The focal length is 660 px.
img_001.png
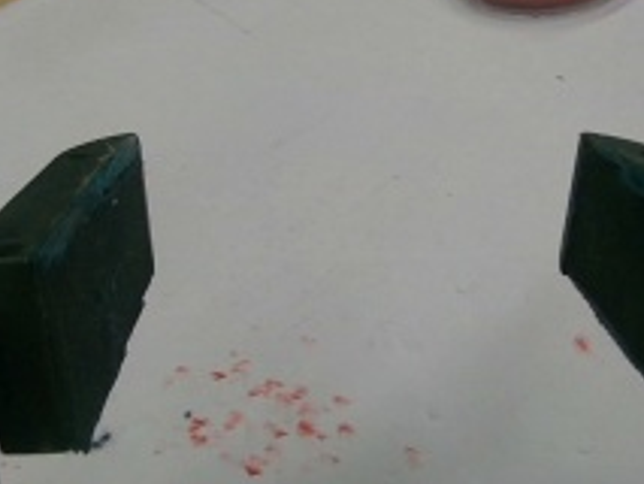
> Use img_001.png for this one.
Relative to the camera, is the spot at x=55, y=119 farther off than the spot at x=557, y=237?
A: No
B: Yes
B
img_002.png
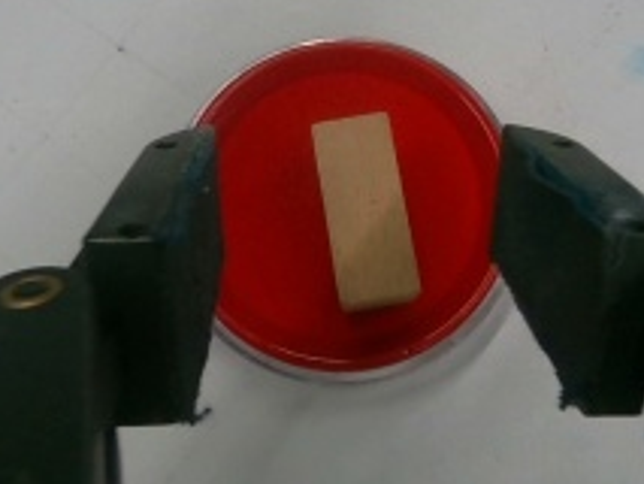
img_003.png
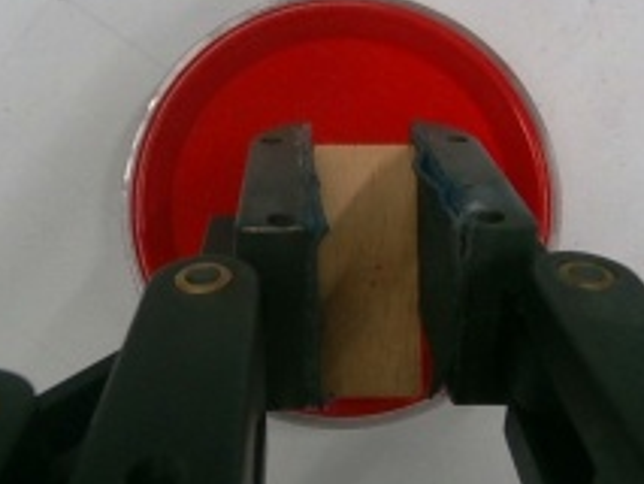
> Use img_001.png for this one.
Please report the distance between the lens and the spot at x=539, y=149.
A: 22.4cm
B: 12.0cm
A
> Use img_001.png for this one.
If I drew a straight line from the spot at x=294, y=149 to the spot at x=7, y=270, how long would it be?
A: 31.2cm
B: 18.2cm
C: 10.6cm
B
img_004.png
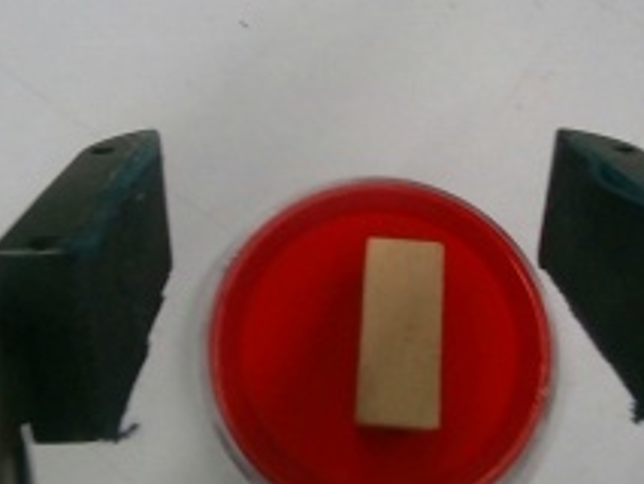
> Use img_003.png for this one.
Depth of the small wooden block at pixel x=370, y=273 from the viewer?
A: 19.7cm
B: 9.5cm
B
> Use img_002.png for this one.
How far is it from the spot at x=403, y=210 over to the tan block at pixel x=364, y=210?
0.7cm.
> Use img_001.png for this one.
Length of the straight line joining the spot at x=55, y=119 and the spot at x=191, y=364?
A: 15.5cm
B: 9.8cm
A
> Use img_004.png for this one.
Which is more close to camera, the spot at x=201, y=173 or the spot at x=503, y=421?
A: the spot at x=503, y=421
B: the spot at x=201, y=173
A
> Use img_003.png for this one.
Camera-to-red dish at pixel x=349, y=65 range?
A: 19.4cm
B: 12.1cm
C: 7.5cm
B
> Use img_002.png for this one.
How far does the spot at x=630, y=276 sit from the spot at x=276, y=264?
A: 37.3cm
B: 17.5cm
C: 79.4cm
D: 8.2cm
D
